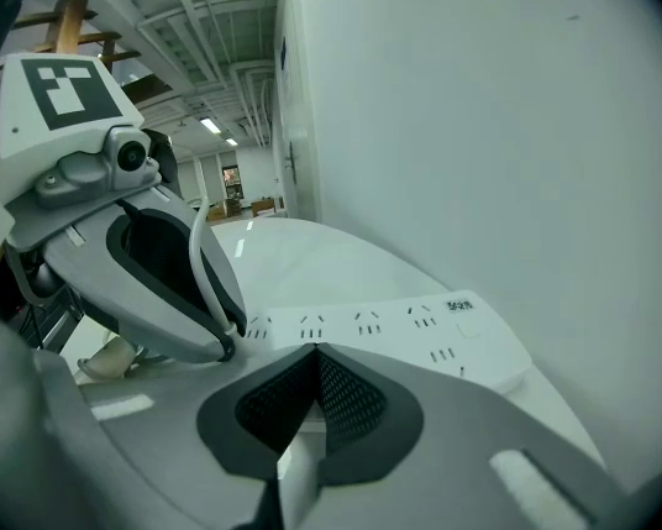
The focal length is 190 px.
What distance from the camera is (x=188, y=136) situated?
2.828 meters

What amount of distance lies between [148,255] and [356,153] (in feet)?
1.231

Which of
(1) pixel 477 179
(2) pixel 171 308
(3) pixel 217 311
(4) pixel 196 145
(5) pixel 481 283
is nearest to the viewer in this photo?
(2) pixel 171 308

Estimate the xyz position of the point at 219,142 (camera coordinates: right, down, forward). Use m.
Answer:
(-2.311, -2.536, 3.065)

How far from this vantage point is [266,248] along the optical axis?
36.4 centimetres

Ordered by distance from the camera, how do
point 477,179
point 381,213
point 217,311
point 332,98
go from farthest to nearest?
point 332,98 > point 381,213 > point 477,179 > point 217,311

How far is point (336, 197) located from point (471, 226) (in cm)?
41.5

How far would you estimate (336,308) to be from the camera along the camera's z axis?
0.506ft

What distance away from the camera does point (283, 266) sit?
296 mm

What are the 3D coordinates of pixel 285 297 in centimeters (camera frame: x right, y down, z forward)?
(-5.6, 4.0, 22.7)

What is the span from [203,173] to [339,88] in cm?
441.6

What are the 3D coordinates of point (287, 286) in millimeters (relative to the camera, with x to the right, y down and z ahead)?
(-59, 29, 249)

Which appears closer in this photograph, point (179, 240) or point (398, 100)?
point (179, 240)

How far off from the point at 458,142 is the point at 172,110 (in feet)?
12.444

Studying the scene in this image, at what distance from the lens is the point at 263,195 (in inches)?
146.71

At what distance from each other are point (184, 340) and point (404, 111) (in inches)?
11.99

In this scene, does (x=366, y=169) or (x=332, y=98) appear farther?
(x=332, y=98)

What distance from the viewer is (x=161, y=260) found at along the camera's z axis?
0.315ft

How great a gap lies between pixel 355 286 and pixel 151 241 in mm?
209

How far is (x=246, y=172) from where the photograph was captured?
343.5 centimetres

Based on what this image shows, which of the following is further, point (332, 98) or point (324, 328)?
point (332, 98)

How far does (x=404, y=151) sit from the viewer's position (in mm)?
215

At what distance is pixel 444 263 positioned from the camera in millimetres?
201
